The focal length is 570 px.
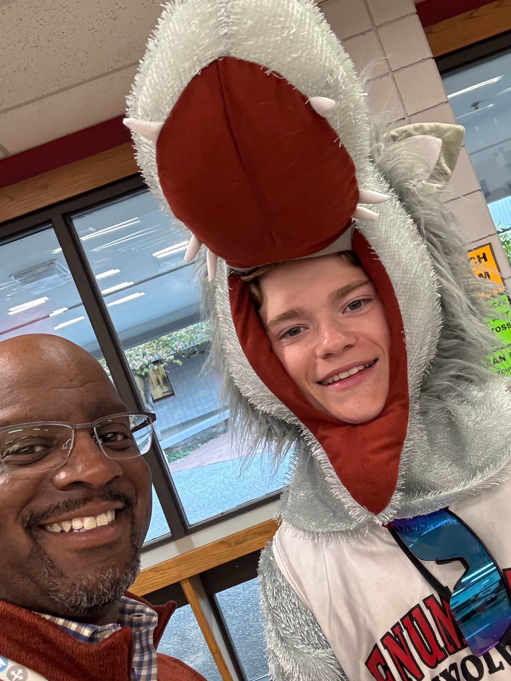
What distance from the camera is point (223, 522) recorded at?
274cm

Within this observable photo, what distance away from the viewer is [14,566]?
74 cm

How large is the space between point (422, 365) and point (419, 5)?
7.94 ft

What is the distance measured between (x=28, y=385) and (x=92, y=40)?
5.68ft

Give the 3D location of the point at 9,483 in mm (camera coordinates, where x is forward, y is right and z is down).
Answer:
(771, -332, 193)

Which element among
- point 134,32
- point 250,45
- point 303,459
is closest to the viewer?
point 250,45

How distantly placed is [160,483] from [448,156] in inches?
85.0

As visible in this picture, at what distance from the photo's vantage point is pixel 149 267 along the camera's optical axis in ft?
9.58

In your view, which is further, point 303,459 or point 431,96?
point 431,96

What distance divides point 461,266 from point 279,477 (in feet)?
6.77

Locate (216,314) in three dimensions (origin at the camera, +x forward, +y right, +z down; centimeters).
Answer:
(93, -6, -4)

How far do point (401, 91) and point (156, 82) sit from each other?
2.06 metres

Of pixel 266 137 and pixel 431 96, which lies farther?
pixel 431 96

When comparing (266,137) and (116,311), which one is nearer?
(266,137)

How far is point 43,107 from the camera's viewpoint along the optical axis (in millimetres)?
2362

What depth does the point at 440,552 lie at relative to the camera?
79cm

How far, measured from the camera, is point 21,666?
2.14 ft

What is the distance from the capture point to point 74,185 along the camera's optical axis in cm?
273

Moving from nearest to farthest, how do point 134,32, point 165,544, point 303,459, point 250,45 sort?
point 250,45 < point 303,459 < point 134,32 < point 165,544

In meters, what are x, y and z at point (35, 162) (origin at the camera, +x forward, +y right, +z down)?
(2.67, -1.02, -0.82)

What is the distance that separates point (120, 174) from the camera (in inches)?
107

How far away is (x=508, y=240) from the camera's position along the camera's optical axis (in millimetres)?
2727

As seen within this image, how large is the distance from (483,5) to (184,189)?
2735mm
